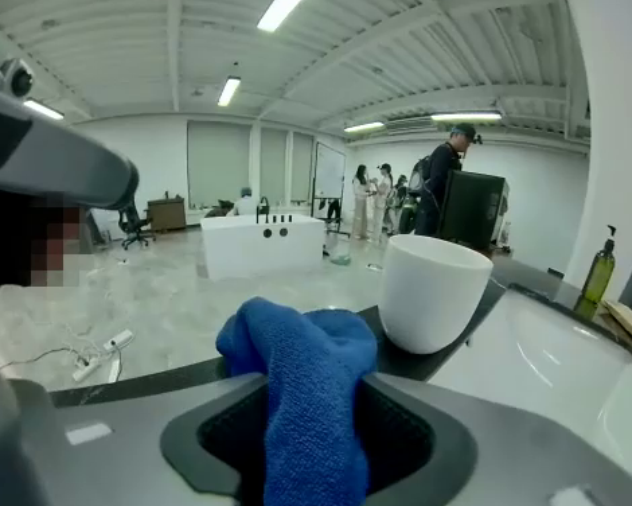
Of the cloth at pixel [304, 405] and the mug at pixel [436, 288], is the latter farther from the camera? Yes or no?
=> Yes
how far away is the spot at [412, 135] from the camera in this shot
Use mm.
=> The depth of the spot at [412, 135] is 4274mm.
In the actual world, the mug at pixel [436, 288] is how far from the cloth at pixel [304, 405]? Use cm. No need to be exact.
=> Taking depth into account, the mug at pixel [436, 288] and the cloth at pixel [304, 405] are 10cm apart.
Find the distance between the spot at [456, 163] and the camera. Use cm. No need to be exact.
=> In this image, the depth of the spot at [456, 163] is roughly 152cm.
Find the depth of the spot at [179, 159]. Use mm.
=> The depth of the spot at [179, 159] is 4070mm.
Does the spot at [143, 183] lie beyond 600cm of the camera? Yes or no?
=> No
